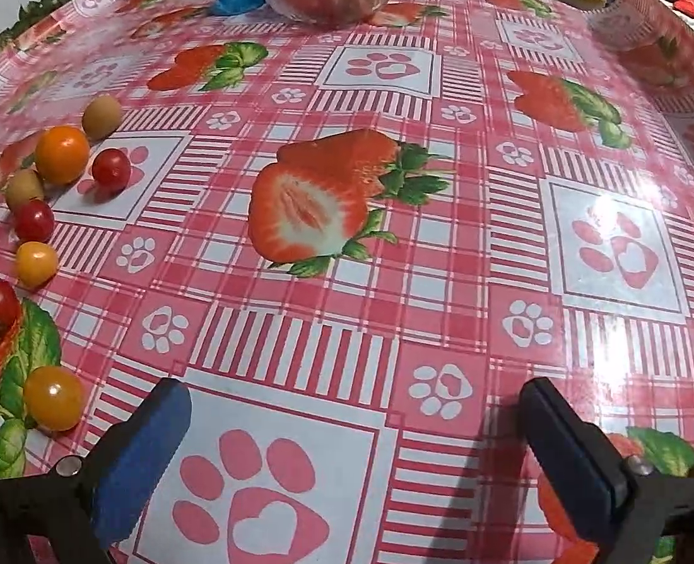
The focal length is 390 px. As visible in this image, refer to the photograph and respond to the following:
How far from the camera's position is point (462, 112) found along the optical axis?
195 mm

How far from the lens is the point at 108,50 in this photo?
29.5 centimetres

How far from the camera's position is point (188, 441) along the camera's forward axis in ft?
0.349

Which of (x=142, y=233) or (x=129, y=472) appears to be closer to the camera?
(x=129, y=472)

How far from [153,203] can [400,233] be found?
0.114 meters

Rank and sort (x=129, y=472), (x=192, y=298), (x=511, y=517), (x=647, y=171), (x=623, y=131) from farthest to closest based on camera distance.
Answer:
(x=623, y=131), (x=647, y=171), (x=192, y=298), (x=511, y=517), (x=129, y=472)

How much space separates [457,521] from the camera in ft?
0.304

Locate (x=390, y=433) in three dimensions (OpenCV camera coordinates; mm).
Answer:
(13, 45, 108)

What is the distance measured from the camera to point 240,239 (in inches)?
5.87

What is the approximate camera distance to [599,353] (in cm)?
11.8

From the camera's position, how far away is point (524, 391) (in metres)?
0.105

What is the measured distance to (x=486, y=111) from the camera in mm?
196

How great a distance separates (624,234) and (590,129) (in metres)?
0.087

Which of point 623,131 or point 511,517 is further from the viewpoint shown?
point 623,131

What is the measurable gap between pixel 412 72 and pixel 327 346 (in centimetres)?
19.0

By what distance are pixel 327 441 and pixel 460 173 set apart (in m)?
0.128

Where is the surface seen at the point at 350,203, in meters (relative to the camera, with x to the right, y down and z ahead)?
(0.001, -0.032, 0.158)

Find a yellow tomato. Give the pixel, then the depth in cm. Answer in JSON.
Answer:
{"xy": [52, 399], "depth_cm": 9.7}
